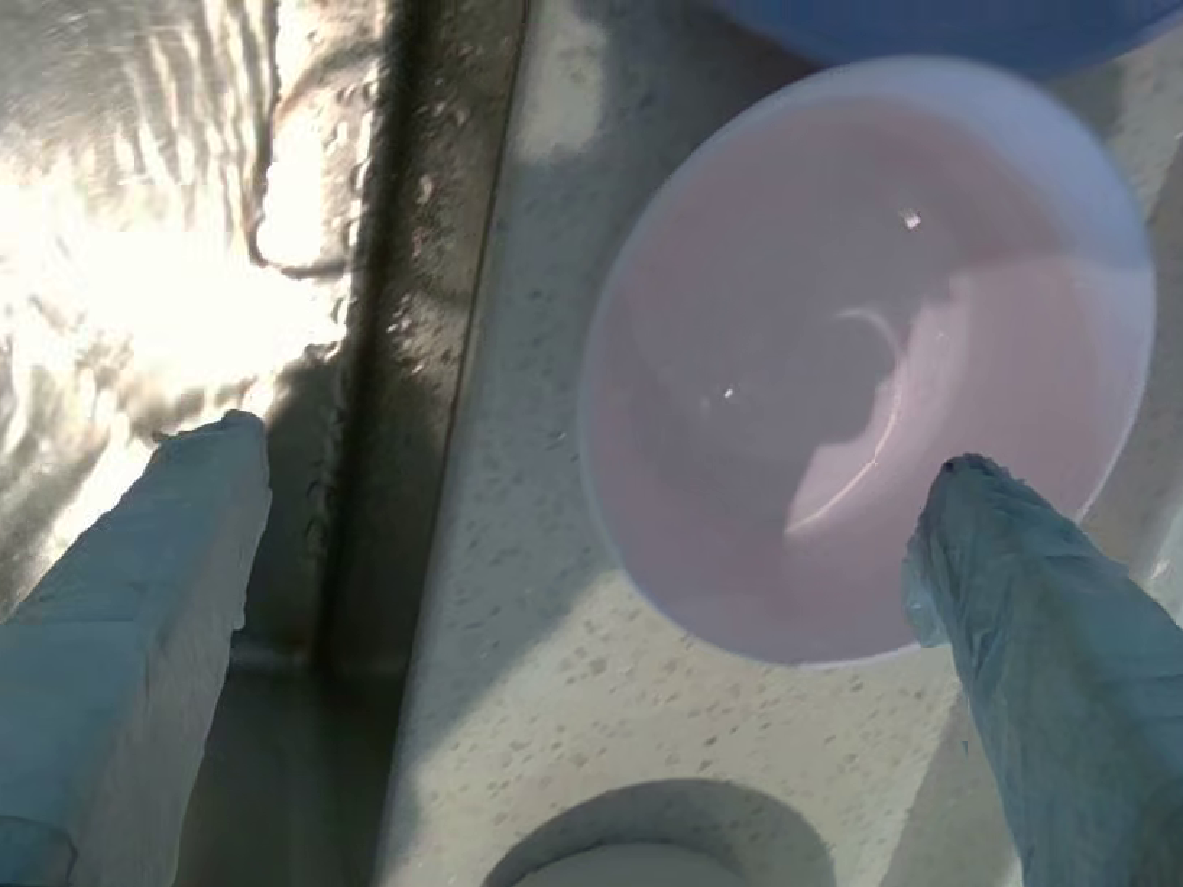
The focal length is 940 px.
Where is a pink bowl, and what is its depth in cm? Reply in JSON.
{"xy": [853, 363], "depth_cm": 22.5}
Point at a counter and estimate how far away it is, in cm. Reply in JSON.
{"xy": [506, 682], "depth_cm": 24.4}
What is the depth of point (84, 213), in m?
0.39
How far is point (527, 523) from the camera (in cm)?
22.9
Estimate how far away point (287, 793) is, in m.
0.38
